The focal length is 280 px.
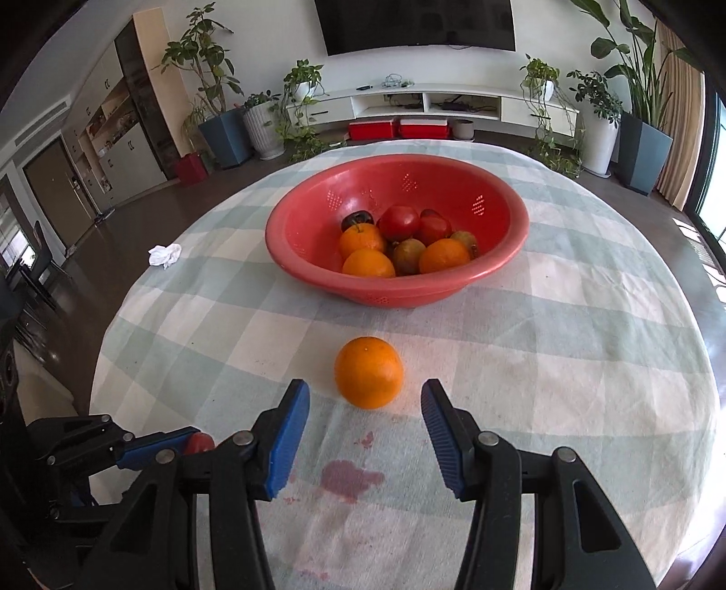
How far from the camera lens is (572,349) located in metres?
0.152

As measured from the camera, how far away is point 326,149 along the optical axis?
1769 millimetres

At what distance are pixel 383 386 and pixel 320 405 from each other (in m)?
0.049

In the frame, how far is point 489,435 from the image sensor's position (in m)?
0.078

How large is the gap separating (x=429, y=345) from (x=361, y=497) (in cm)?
10.3

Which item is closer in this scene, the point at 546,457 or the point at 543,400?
the point at 546,457

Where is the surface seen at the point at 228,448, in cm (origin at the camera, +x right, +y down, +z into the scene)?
(-4.2, 4.1, 7.2)

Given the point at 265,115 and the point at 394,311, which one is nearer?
the point at 394,311

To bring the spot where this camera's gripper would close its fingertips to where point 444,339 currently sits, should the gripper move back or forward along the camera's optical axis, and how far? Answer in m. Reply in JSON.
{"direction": "forward", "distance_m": 0.047}

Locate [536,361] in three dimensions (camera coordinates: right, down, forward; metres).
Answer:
(0.112, 0.030, 0.154)

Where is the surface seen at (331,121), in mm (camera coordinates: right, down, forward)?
(-234, -1389, 1637)

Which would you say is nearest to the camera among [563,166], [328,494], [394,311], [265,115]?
[328,494]

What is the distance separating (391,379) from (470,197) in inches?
7.21

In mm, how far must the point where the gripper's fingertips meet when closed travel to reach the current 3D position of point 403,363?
50

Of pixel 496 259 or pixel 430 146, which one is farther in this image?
pixel 430 146

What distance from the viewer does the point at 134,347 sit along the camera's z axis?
0.221m

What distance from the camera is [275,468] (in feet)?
0.230

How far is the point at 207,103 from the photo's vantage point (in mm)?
1683

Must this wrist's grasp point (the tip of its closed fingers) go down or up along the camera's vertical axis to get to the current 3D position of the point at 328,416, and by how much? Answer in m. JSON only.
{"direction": "down", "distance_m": 0.024}

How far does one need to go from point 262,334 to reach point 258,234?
147mm

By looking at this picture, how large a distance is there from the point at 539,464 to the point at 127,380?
31.8cm

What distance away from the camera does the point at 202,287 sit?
0.831 ft

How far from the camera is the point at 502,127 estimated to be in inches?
61.16

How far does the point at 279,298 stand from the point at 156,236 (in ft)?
7.021

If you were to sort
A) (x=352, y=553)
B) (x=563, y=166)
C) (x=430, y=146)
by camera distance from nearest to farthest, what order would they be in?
(x=352, y=553) → (x=430, y=146) → (x=563, y=166)

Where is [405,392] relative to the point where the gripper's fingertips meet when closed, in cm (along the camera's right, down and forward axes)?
(2.4, 0.9, 3.1)

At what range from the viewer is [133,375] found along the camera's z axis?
0.199m
